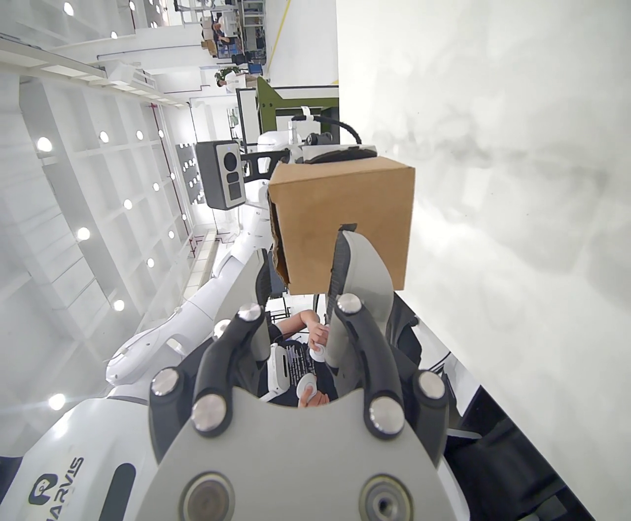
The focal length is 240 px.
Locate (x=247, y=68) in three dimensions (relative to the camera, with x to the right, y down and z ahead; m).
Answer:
(-1.162, -3.529, 4.380)

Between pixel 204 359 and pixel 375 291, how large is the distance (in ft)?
0.22

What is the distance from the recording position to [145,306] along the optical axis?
17.311 feet

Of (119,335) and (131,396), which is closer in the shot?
(131,396)

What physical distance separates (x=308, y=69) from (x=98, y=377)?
570.6cm

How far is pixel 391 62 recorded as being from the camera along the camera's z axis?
332 millimetres

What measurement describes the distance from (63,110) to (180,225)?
351.9 cm

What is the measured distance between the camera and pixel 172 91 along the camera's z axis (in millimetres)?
5696

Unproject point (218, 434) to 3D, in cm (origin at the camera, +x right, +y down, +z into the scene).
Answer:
(-2.1, 4.3, 5.2)

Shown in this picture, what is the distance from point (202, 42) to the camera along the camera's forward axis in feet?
13.56

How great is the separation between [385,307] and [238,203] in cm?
20.0

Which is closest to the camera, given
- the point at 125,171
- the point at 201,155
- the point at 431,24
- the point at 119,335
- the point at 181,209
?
the point at 201,155

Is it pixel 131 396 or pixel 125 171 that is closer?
pixel 131 396

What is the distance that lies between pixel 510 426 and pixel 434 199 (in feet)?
2.10

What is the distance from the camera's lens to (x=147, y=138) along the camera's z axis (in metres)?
5.84

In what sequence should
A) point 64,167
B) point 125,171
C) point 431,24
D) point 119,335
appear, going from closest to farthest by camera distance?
point 431,24 → point 64,167 → point 119,335 → point 125,171

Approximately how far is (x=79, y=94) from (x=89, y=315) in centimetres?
406.1

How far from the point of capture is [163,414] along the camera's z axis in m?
0.06

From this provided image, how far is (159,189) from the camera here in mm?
6137

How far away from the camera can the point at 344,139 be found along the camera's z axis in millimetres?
554

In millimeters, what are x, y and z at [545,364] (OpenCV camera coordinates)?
(222, 106, 197)

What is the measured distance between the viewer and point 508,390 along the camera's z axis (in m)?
0.24

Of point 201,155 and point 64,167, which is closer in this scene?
point 201,155
